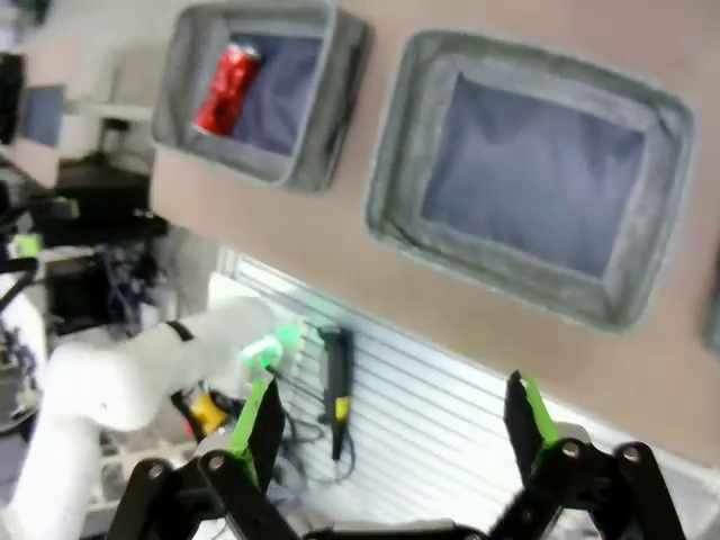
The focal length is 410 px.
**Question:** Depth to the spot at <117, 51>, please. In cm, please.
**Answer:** 201.2 cm

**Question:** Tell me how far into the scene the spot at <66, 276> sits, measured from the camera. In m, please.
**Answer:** 2.057 m

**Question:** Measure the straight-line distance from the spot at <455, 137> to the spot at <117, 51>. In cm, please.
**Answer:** 261.7 cm

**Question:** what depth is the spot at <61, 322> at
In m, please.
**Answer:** 2.022 m

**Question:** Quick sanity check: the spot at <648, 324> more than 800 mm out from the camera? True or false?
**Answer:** False

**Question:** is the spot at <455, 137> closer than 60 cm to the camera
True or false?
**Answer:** True

